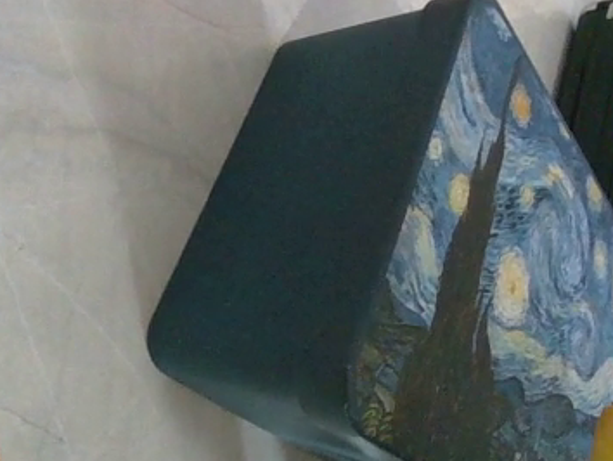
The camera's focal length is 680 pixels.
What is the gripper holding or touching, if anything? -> Nothing that can be seen
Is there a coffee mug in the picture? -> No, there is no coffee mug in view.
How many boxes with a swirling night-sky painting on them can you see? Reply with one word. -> One
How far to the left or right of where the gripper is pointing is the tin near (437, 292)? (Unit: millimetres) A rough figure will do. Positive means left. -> -37
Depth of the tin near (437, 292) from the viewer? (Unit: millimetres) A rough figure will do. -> 169
